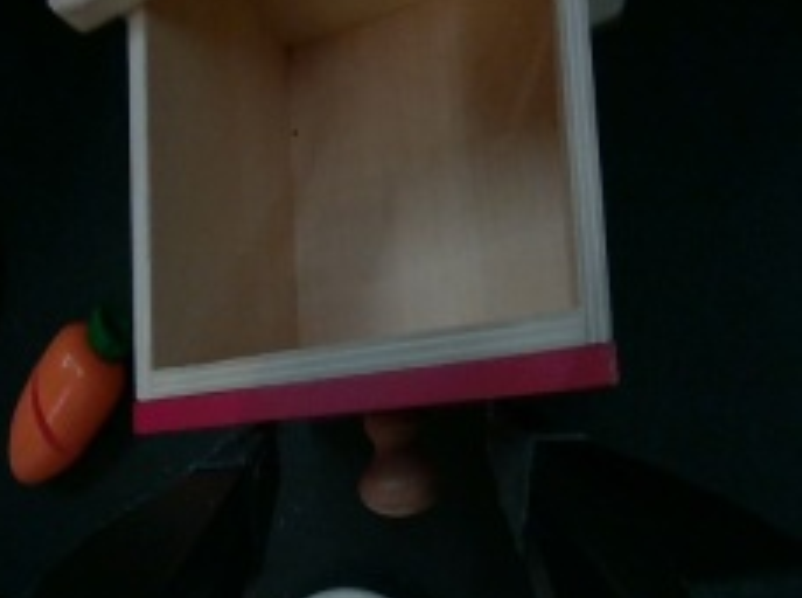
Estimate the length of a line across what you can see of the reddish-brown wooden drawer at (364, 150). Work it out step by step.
Actual size ≈ 10.5 cm
Endpoints: (131, 174), (598, 128)
Apparent size = √((598 - 131)² + (174 - 128)²) = 469 px
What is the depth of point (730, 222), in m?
0.163
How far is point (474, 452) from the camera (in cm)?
18.9
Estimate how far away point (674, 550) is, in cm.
7.5
